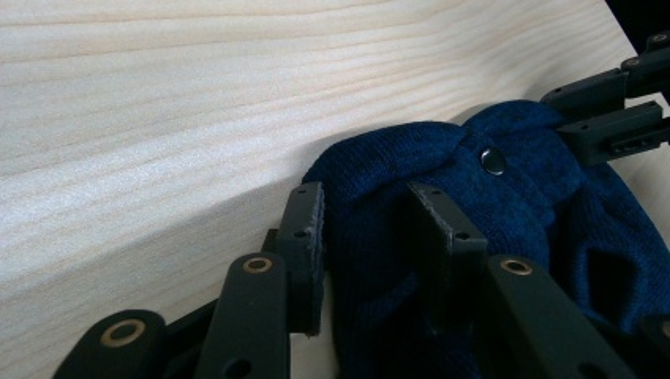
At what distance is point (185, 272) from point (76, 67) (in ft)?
0.217

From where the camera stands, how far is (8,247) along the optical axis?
0.079m

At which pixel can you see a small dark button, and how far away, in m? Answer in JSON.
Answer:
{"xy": [493, 158], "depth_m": 0.124}

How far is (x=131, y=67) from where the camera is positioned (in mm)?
104

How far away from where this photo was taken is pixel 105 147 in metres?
0.094

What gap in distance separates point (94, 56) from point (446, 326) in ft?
0.395

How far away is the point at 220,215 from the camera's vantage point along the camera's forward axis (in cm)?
10.3

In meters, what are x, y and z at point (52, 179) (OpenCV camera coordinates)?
(-0.072, -0.003, 0.086)

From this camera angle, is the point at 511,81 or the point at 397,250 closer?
the point at 397,250

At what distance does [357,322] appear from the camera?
8.7 cm

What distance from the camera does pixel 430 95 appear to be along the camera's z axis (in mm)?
165

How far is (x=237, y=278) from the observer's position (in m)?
0.064

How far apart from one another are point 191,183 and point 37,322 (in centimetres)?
4.7

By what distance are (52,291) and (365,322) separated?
75 millimetres

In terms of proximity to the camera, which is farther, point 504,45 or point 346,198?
point 504,45

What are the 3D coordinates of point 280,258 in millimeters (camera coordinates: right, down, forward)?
(-11, 14, 70)

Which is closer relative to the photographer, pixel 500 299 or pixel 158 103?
pixel 500 299

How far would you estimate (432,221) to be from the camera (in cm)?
7.9
